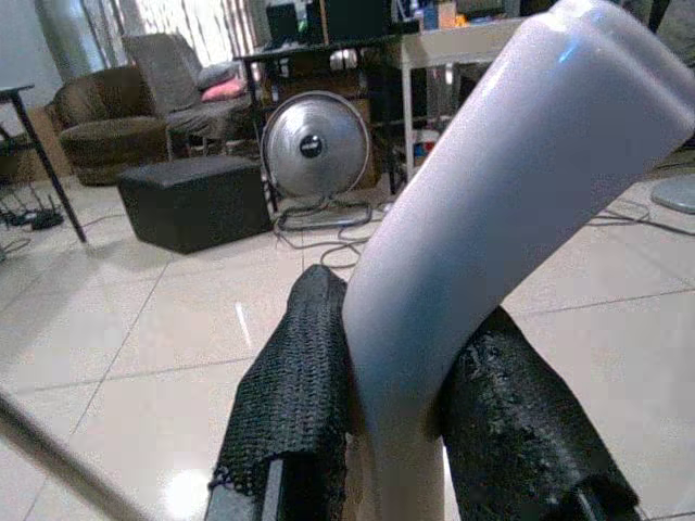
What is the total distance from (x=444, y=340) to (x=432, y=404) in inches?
0.52

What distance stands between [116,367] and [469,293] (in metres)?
1.23

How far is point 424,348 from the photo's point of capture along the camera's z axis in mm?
68

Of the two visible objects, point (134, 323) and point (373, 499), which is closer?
point (373, 499)

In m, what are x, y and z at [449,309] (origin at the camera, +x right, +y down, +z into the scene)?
(0.015, 0.008, 0.066)

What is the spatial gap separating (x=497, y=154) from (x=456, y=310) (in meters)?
0.02

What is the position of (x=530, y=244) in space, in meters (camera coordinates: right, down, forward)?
(0.026, -0.002, 0.063)

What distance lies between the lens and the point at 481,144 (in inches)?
2.44

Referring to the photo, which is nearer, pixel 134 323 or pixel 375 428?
pixel 375 428

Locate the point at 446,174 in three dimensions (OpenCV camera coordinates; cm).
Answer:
(1.5, -1.2, 6.5)

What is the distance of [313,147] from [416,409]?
159.2 centimetres

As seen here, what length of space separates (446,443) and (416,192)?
0.134 feet

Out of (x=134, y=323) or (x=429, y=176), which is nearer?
(x=429, y=176)

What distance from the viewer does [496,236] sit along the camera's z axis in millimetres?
62

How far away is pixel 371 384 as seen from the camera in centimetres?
7.2

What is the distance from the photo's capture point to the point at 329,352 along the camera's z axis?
6.5 centimetres

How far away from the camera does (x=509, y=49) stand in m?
0.07

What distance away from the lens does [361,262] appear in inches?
2.96

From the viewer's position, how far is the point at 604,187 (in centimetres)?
6.2

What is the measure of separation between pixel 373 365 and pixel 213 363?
1.08 metres

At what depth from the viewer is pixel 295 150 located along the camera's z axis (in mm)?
1617
